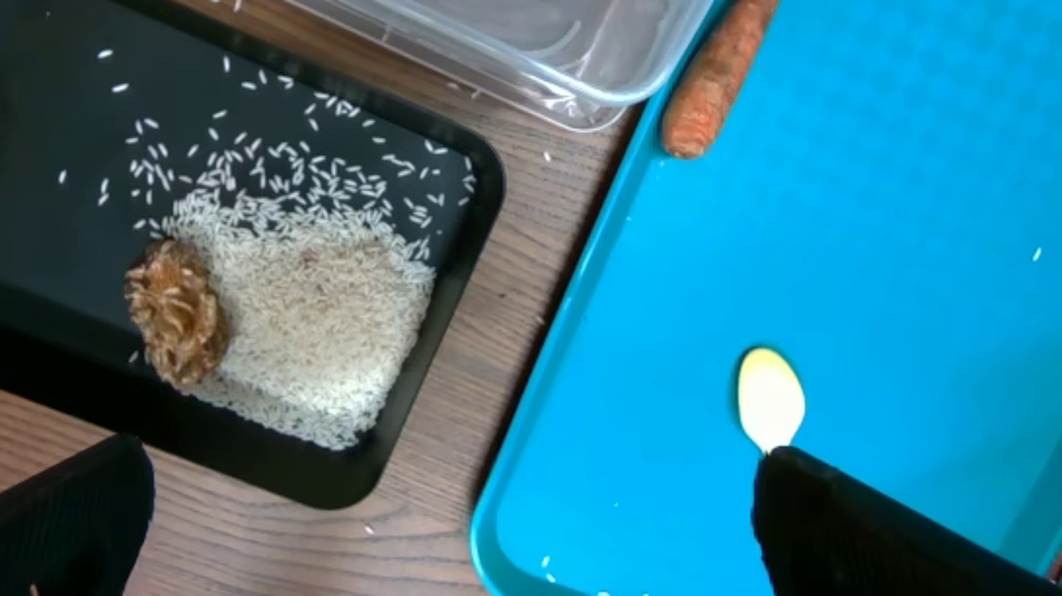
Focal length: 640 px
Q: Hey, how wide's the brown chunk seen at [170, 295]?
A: 1.5 in
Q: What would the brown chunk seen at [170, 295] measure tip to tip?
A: 2.7 in
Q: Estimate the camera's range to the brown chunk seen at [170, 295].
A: 11.5 in
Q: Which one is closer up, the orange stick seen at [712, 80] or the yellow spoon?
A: the orange stick
